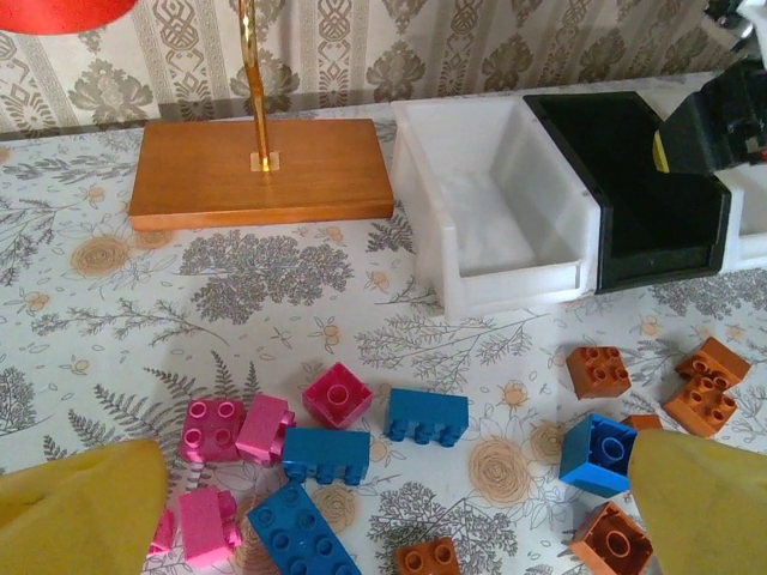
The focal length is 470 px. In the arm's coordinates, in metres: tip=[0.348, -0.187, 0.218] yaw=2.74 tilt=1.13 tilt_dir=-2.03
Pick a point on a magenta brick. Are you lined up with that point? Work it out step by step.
Magenta brick: at (337, 397)
Going straight down, the gripper lands: below the image
Gap right in the image ≈ -0.013 m
Gap up in the image ≈ 0.100 m
Image right, in the arm's axes = (cos(yaw), sin(yaw)) = (cos(2.74), sin(2.74)) = (-0.920, 0.391)
Image up, in the arm's axes = (-sin(yaw), cos(yaw)) = (-0.391, -0.920)
Move = gap right × image right + gap up × image up = -0.013 × (-0.920, 0.391) + 0.100 × (-0.391, -0.920) = (-0.027, -0.097) m
Goal = tip + move = (0.348, -0.187) + (-0.027, -0.097) = (0.321, -0.284) m
Length of the move = √((-0.027)² + (-0.097)²) = 0.101 m
Lined up (within 0.02 m)? 0.101 ≥ 0.02, so no
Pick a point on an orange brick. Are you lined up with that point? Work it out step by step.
Orange brick: at (599, 373)
Going straight down, the gripper lands: below the image
Gap right in the image ≈ 0.165 m
Gap up in the image ≈ 0.123 m
Image right, in the arm's axes = (cos(yaw), sin(yaw)) = (cos(2.74), sin(2.74)) = (-0.920, 0.391)
Image up, in the arm's axes = (-sin(yaw), cos(yaw)) = (-0.391, -0.920)
Move = gap right × image right + gap up × image up = 0.165 × (-0.920, 0.391) + 0.123 × (-0.391, -0.920) = (-0.200, -0.049) m
Goal = tip + move = (0.348, -0.187) + (-0.200, -0.049) = (0.148, -0.236) m
Length of the move = √((-0.200)² + (-0.049)²) = 0.206 m
Lined up (within 0.02 m)? 0.206 ≥ 0.02, so no
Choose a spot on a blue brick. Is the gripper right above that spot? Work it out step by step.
Blue brick: at (428, 415)
Going straight down, the gripper lands: below the image
Gap right in the image ≈ 0.041 m
Gap up in the image ≈ 0.084 m
Image right, in the arm's axes = (cos(yaw), sin(yaw)) = (cos(2.74), sin(2.74)) = (-0.920, 0.391)
Image up, in the arm's axes = (-sin(yaw), cos(yaw)) = (-0.391, -0.920)
Move = gap right × image right + gap up × image up = 0.041 × (-0.920, 0.391) + 0.084 × (-0.391, -0.920) = (-0.071, -0.061) m
Goal = tip + move = (0.348, -0.187) + (-0.071, -0.061) = (0.277, -0.248) m
Length of the move = √((-0.071)² + (-0.061)²) = 0.094 m
Lined up (within 0.02 m)? 0.094 ≥ 0.02, so no
